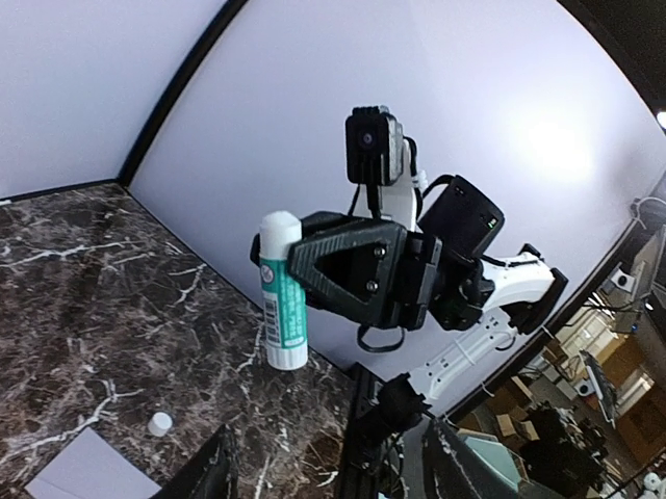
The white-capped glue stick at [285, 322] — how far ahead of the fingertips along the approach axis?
8.8 cm

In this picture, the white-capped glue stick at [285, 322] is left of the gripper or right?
Left

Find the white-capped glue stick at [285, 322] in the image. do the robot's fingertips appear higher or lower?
Lower

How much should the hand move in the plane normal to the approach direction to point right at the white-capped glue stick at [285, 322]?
Left: 2.3 cm and down: 2.1 cm

